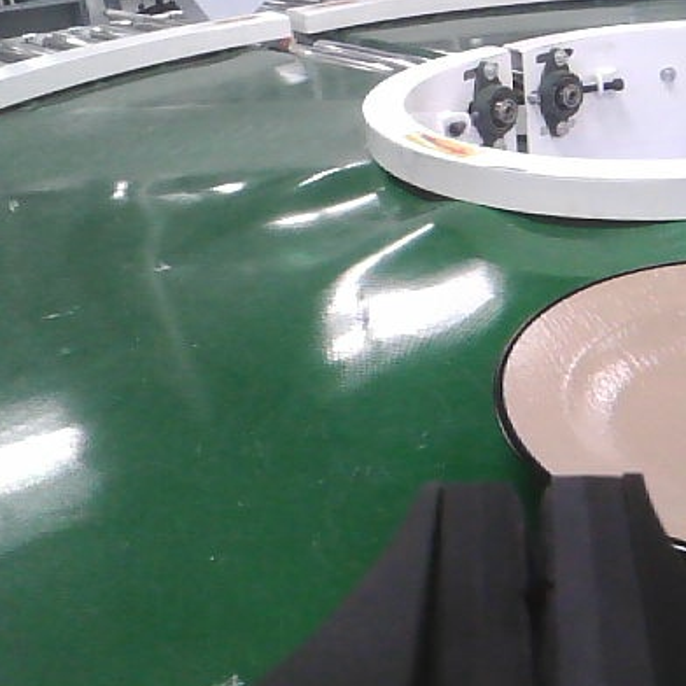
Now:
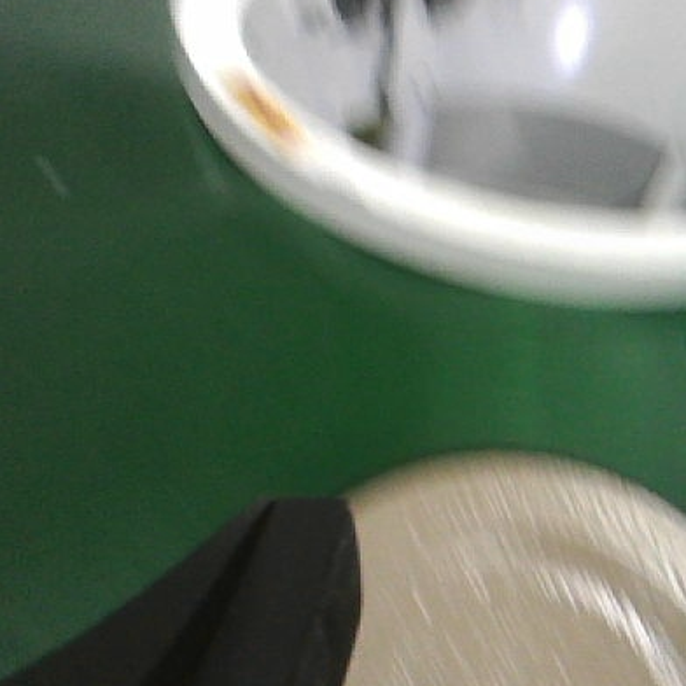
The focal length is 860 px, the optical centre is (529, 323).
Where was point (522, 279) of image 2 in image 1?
[673, 201]
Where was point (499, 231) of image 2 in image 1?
[645, 167]
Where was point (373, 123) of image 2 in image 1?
hidden
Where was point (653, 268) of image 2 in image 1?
out of view
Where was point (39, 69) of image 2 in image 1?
[267, 171]
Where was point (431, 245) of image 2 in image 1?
[590, 189]
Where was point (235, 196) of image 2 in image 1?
[427, 206]
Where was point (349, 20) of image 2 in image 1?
[489, 137]
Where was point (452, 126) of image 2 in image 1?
hidden
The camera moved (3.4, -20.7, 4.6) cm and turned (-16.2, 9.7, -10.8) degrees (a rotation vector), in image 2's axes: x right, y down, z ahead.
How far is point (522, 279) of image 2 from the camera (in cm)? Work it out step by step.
In image 1: (673, 201)
Lens distortion: small
Without the rotation = (673, 201) rotated by (16.2, -9.7, 10.8) degrees = (577, -41)
Parallax in y = -41 - 279 = -320 px
Pixels from centre = -41 - 323 = -364 px
Depth = (focal length × move down - pixels from centre × move ahead) / parallax = (860 × (-20.7) - (-364) × 4.6) / (-320) = (-17802 - (-1674.4)) / (-320) = -16127.6 / (-320) = 50.4 cm
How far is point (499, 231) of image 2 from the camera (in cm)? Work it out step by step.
In image 1: (645, 167)
Lens distortion: small
Without the rotation = (645, 167) rotated by (16.2, -9.7, 10.8) degrees = (556, -87)
Parallax in y = -87 - 231 = -318 px
Pixels from centre = -87 - 323 = -410 px
Depth = (focal length × move down - pixels from centre × move ahead) / parallax = (860 × (-20.7) - (-410) × 4.6) / (-318) = (-17802 - (-1886)) / (-318) = -15916 / (-318) = 50.1 cm
